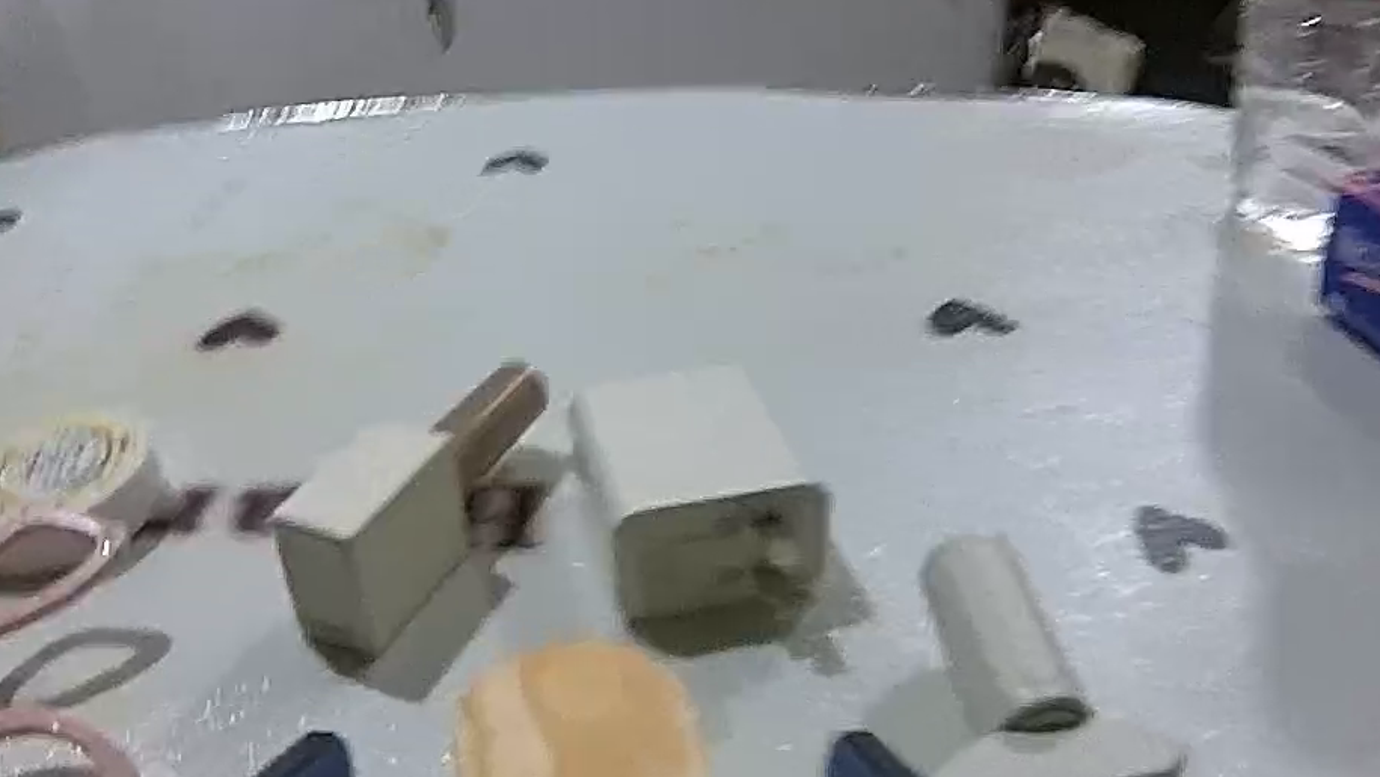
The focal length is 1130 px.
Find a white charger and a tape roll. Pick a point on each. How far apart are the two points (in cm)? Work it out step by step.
White charger: at (703, 507), depth: about 21.3 cm
Tape roll: at (62, 469), depth: about 25.4 cm
Offset across the image: about 15.1 cm
Depth offset = 25.4 - 21.3 = 4.1 cm
Straight-line distance = sqrt(offset across the image^2 + depth offset^2) = sqrt(15.1^2 + 4.1^2) = 15.6 cm
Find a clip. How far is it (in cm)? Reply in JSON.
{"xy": [379, 545], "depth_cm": 21.2}
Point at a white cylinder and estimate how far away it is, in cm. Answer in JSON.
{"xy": [1005, 635], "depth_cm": 18.0}
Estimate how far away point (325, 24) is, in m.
1.066
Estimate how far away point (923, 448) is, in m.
0.271
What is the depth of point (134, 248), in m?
0.420
